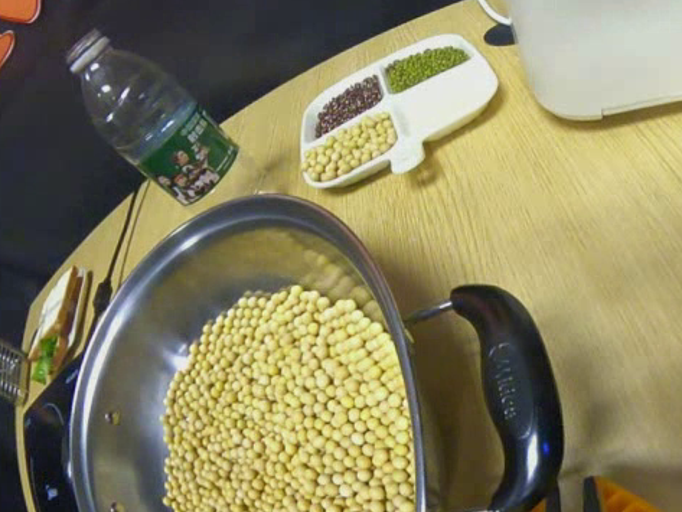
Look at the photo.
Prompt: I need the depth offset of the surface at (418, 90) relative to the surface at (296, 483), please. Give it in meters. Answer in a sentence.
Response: The distance from the camera to the surface at (418, 90) exceeds that to the surface at (296, 483) by 0.090 meters.

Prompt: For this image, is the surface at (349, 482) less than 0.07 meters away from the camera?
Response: No

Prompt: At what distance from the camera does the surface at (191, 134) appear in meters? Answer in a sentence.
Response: The camera's distance to the surface at (191, 134) comes out to 0.256 meters.

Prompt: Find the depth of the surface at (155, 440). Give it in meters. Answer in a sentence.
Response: The surface at (155, 440) is at a depth of 0.263 meters.

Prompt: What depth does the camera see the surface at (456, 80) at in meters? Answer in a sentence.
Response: The distance between the lens and the surface at (456, 80) is 0.265 meters.

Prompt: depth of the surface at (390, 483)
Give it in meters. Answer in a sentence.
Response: The distance between the lens and the surface at (390, 483) is 0.160 meters.

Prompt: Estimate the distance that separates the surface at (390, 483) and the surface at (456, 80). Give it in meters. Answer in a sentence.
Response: The estimated distance from the surface at (456, 80) to the surface at (390, 483) is 0.244 meters.

